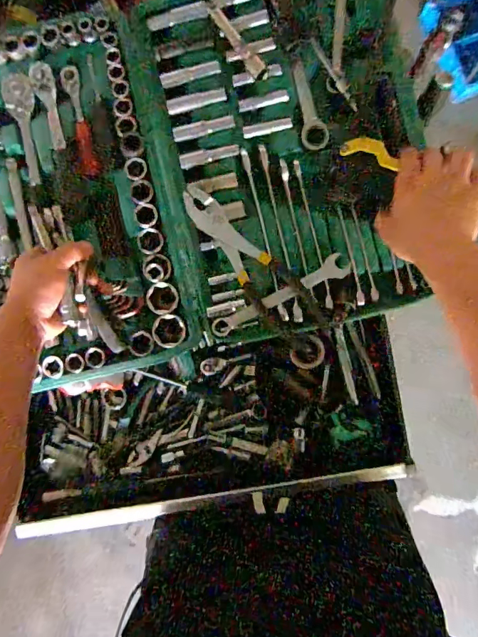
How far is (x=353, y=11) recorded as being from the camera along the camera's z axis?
18.93 inches

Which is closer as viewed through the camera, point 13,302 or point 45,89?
point 13,302

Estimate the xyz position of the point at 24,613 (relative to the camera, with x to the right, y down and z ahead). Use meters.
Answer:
(-0.612, 0.841, 1.231)

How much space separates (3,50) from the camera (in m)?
0.506

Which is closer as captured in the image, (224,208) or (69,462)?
(224,208)

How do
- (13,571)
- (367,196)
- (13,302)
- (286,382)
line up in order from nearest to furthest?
1. (13,302)
2. (367,196)
3. (286,382)
4. (13,571)

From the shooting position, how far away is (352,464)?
0.640 m

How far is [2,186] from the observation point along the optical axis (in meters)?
0.523

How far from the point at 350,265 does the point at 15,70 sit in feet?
1.621

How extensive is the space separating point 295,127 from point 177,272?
0.779 ft

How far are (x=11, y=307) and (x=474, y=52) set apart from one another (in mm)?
1570

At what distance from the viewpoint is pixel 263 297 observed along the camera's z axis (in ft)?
1.671

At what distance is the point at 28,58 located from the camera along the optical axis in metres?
0.508

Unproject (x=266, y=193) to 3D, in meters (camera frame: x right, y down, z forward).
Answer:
(0.036, -0.159, 0.504)

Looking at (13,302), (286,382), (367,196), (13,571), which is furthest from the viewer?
(13,571)

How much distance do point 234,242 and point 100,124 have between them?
0.735 ft

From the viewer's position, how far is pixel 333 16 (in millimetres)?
489

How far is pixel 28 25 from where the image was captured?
1.668 feet

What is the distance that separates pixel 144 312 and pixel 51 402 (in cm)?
32.3

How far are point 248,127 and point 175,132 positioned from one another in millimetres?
92

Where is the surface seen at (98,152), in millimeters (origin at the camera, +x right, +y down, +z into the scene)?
(-177, -211, 508)

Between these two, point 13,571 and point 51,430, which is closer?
point 51,430

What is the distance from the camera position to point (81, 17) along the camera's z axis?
0.501 metres
